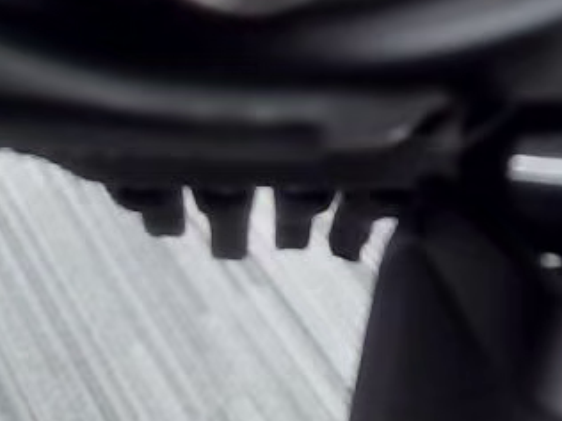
Checking: how far is the surface at column 297, row 414 from my camera right now?
Answer: 20.3 inches.
The surface at column 388, row 100 — depth?
Answer: 1.8 inches.
Depth to the surface at column 224, row 286, please.
Answer: 22.5 inches.
I want to know how far the surface at column 144, row 334 is from the camera.
Answer: 20.2 inches.
Going by depth from the camera, is the surface at column 144, row 409 the nearer one relative to the surface at column 401, row 302?
Answer: No.
